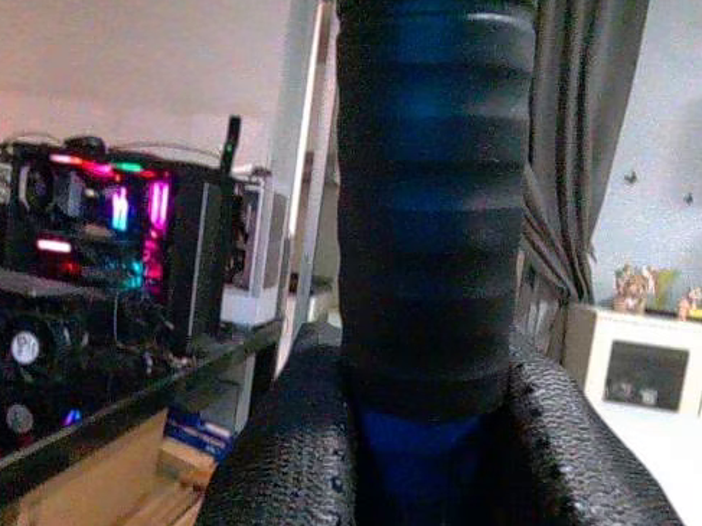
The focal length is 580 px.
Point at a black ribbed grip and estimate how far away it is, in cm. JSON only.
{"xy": [436, 39], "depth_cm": 6.1}
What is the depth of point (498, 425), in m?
0.075
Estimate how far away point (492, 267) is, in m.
0.066
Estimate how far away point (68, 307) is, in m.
1.067
